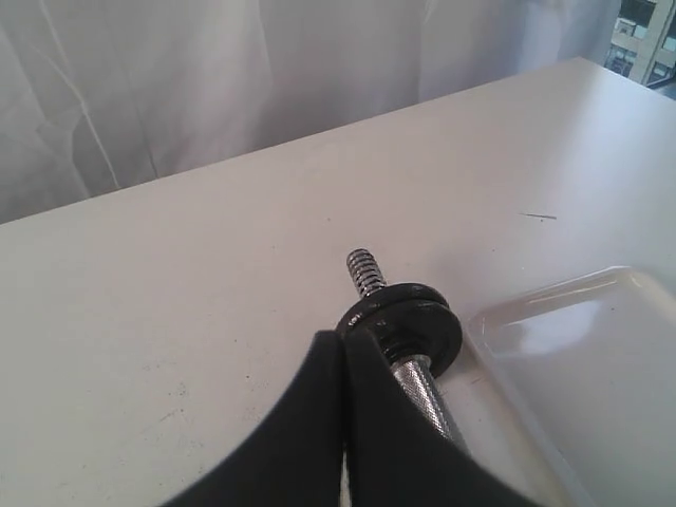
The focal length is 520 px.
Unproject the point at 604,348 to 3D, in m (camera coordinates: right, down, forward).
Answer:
(0.207, 0.091, 0.406)

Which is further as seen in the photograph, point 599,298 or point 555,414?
point 599,298

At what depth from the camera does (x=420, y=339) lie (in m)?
0.36

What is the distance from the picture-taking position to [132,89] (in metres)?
0.60

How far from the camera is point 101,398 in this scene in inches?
15.68

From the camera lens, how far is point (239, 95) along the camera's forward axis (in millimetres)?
661

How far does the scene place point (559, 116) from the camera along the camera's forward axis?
705 millimetres

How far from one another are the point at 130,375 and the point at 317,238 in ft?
0.70

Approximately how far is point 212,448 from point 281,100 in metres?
0.46

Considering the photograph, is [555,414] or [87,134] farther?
[87,134]

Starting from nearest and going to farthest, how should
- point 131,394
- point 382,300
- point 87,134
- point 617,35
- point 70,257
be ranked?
point 382,300 → point 131,394 → point 70,257 → point 87,134 → point 617,35

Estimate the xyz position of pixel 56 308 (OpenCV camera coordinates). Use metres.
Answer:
(-0.253, 0.072, 0.475)

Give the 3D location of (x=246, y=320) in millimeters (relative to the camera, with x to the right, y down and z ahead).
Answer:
(-78, 79, 451)

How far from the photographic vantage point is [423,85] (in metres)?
0.77

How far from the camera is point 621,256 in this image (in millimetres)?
483

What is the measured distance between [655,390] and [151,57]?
1.895ft

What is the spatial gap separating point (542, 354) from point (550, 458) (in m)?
0.08

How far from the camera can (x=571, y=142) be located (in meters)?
0.65

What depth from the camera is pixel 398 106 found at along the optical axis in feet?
2.53

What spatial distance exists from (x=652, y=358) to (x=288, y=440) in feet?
1.35

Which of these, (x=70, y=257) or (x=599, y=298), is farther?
(x=70, y=257)

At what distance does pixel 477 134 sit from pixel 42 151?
0.53 m

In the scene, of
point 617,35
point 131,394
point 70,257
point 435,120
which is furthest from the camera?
point 617,35
